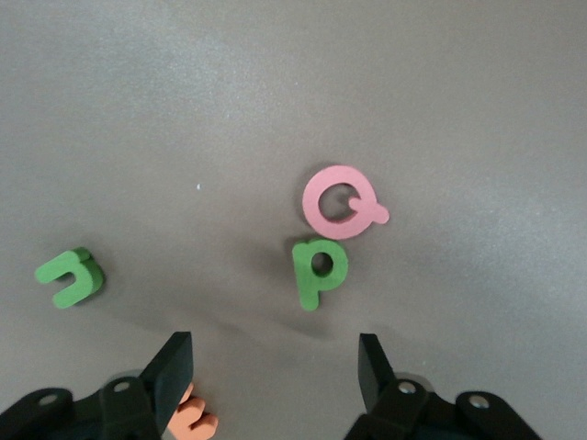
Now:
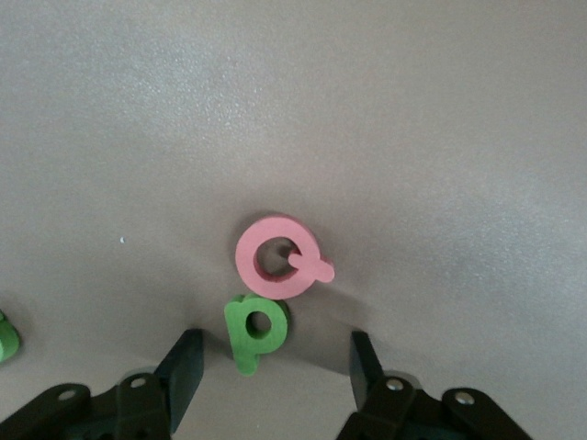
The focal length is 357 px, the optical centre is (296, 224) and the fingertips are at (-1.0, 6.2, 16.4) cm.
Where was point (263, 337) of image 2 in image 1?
[326, 275]
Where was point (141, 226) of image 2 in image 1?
[215, 174]
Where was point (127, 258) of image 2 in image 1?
[202, 203]
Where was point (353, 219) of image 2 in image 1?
[404, 169]
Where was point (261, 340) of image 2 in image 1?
[324, 278]
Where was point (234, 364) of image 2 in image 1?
[298, 301]
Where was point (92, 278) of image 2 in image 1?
[169, 222]
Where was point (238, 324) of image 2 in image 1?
[304, 264]
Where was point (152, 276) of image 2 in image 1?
[224, 219]
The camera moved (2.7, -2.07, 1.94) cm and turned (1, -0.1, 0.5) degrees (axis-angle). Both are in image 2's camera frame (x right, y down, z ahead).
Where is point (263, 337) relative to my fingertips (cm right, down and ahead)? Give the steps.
Match in image 1: (326, 275)
Lens distortion: small
Without the rotation = (326, 275) rotated by (-1, 0.1, -0.5) degrees = (327, 281)
Parallax in x = 327 - 263 = 64 px
Pixels from centre = 327 - 296 = 31 px
Depth = (focal length * move right - pixels from centre * move ahead) / parallax = (357 * 2.7 - 31 * 1.94) / 64 = (963.9 - 60.14) / 64 = 903.76 / 64 = 14.1 cm
Right of the camera = (x - centre x) * depth / focal length = (263 - 296) * 14.1 / 357 = -1.3 cm
Down from the camera = (y - centre y) * depth / focal length = (337 - 224) * 14.1 / 357 = 4.5 cm
From the fingertips = (right, down, depth) - fingertips = (-1.3, 4.5, 14.1) - (-1.0, 6.2, 16.4) = (-0.3, -1.7, -2.3) cm
Between the fingers? no
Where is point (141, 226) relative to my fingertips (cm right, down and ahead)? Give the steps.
Match in image 1: (215, 174)
Lens distortion: small
Without the rotation = (215, 174) rotated by (-1, 0.1, -0.5) degrees = (215, 181)
Parallax in x = 215 - 141 = 74 px
Pixels from centre = 215 - 296 = -81 px
Depth = (focal length * move right - pixels from centre * move ahead) / parallax = (357 * 2.7 - (-81) * 1.94) / 74 = (963.9 - (-157.14)) / 74 = 1121.04 / 74 = 15.1 cm
Right of the camera = (x - centre x) * depth / focal length = (141 - 296) * 15.1 / 357 = -6.6 cm
Down from the camera = (y - centre y) * depth / focal length = (226 - 224) * 15.1 / 357 = 0.1 cm
From the fingertips = (right, down, depth) - fingertips = (-6.6, 0.1, 15.1) - (-1.0, 6.2, 16.4) = (-5.6, -6.1, -1.3) cm
Between the fingers? no
